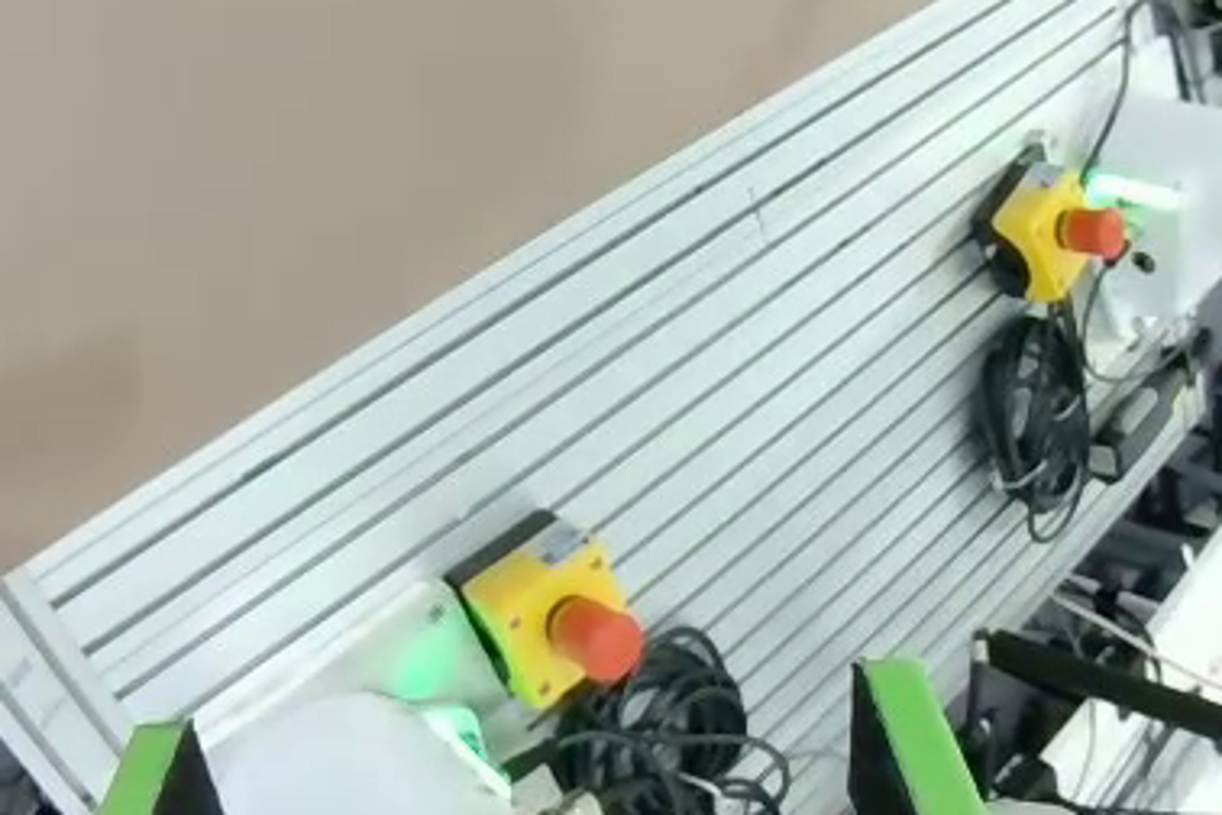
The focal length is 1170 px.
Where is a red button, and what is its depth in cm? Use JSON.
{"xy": [599, 635], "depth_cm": 59.3}
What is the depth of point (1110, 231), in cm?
77.5
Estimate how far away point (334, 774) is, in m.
0.559
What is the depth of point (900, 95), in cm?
77.6
